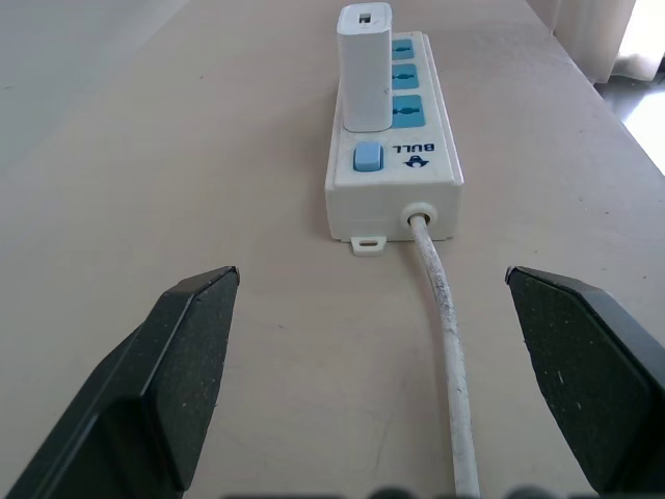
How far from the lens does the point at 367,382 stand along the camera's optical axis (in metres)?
0.139

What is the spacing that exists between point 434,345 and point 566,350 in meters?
0.070

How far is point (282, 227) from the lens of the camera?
0.201 meters

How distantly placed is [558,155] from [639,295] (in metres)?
0.093

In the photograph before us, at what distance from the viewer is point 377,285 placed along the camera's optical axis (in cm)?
17.0

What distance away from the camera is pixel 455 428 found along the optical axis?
0.390 feet

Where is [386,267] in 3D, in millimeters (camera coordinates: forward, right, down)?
(176, 23, 7)

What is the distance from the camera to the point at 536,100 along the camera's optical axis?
10.15 inches

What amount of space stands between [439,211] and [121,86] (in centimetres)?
31.2

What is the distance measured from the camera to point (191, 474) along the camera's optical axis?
71mm

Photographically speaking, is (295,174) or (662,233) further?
(295,174)

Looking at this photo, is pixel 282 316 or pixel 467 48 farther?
pixel 467 48

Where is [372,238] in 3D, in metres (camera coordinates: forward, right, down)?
(0.184, 0.018, -0.006)

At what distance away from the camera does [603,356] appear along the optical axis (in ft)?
0.221

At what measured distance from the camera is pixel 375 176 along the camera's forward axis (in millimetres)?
168

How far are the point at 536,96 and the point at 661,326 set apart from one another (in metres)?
0.172
